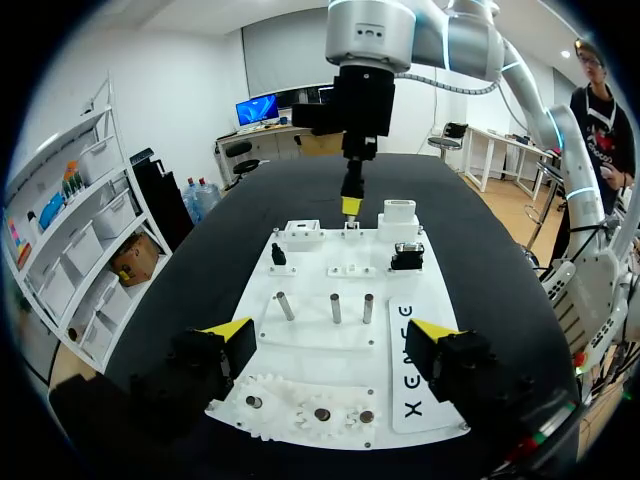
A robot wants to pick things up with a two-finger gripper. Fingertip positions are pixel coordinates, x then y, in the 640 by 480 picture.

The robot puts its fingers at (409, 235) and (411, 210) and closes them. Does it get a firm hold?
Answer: Yes

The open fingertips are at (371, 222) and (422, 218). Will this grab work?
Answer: Yes

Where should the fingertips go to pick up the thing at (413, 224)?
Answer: [[373, 222], [421, 220]]

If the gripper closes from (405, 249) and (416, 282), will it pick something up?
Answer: Yes

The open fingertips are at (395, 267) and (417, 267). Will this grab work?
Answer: No

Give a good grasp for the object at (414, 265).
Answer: [[371, 265], [436, 261]]

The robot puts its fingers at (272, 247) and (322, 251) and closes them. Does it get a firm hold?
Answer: No

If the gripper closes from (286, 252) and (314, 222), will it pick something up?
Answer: Yes

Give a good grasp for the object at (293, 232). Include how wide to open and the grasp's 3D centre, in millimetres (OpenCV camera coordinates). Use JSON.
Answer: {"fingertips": [[277, 241], [328, 234]], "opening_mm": 81, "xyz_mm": [-42, -10, 326]}

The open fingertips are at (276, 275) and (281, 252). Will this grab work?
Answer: Yes

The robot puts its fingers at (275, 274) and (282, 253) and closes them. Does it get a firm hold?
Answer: Yes

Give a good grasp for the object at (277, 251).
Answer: [[260, 272], [298, 253]]

